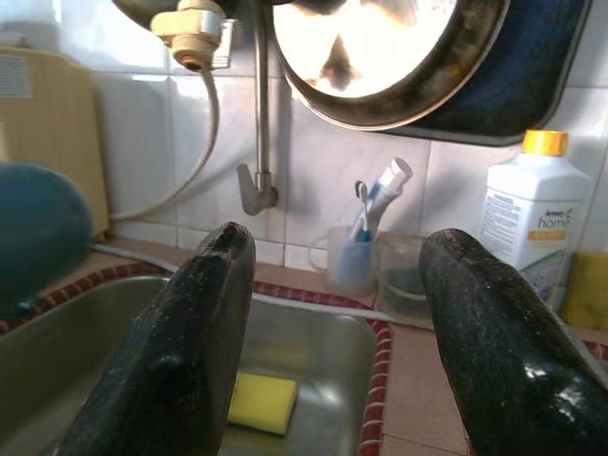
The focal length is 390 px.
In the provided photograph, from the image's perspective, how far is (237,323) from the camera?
0.08 m

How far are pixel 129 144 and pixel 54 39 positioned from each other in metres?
0.20

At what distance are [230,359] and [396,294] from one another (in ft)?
1.23

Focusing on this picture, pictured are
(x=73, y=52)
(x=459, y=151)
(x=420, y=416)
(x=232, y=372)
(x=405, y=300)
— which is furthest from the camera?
(x=73, y=52)

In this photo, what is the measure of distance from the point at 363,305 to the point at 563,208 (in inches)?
9.49

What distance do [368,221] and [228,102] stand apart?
10.41 inches

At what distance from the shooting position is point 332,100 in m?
0.44

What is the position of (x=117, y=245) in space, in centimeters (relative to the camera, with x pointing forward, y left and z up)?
(61.4, 30.3, -3.4)

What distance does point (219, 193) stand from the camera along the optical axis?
583 mm

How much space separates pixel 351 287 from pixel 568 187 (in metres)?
0.26

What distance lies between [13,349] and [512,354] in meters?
0.51

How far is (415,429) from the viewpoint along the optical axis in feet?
0.99

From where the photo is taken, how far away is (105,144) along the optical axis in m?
0.62

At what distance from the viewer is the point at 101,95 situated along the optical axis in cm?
59.8

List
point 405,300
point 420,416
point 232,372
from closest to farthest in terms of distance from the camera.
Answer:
1. point 232,372
2. point 420,416
3. point 405,300

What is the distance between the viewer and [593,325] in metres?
0.45

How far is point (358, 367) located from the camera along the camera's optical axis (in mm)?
444

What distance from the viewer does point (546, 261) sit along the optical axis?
0.40m

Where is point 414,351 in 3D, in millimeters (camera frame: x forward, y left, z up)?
(395, -113, -131)

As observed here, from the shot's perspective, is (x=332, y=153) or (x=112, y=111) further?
(x=112, y=111)

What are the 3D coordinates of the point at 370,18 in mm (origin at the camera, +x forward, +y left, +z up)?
(389, -66, 211)

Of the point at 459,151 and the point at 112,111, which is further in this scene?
the point at 112,111

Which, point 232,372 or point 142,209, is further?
point 142,209
